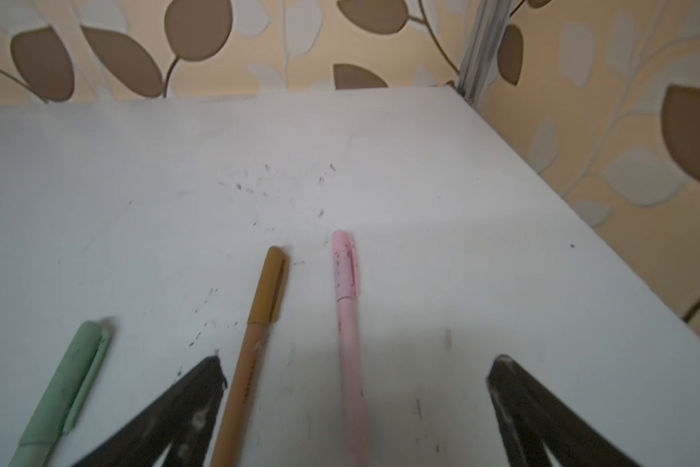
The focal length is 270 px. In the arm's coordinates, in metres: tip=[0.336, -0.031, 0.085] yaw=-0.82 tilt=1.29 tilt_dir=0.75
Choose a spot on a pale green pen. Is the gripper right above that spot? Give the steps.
Pale green pen: at (54, 417)
Spot straight below the gripper: (351, 430)
Offset right in the image ≈ -0.156 m
Offset up in the image ≈ 0.002 m
Image right, in the arm's axes = (cos(yaw), sin(yaw)) = (cos(-0.82), sin(-0.82)) = (0.682, -0.731)
Image up, in the arm's axes = (-sin(yaw), cos(yaw)) = (0.731, 0.682)
Move = offset right × image right + offset up × image up = -0.156 × (0.682, -0.731) + 0.002 × (0.731, 0.682) = (-0.105, 0.115) m
Target = tip + move = (0.336, -0.031) + (-0.105, 0.115) = (0.231, 0.084) m
Length of the move = √((-0.105)² + 0.115²) = 0.156 m
Lined up (within 0.02 m)? 0.156 ≥ 0.02, so no
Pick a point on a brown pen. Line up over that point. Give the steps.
Brown pen: at (264, 312)
Spot straight below the gripper: (351, 430)
Offset right in the image ≈ -0.059 m
Offset up in the image ≈ 0.057 m
Image right, in the arm's axes = (cos(yaw), sin(yaw)) = (cos(-0.82), sin(-0.82)) = (0.682, -0.731)
Image up, in the arm's axes = (-sin(yaw), cos(yaw)) = (0.731, 0.682)
Move = offset right × image right + offset up × image up = -0.059 × (0.682, -0.731) + 0.057 × (0.731, 0.682) = (0.001, 0.082) m
Target = tip + move = (0.336, -0.031) + (0.001, 0.082) = (0.337, 0.051) m
Length of the move = √(0.001² + 0.082²) = 0.082 m
Lined up to begin with (within 0.02 m)? 0.082 ≥ 0.02, so no
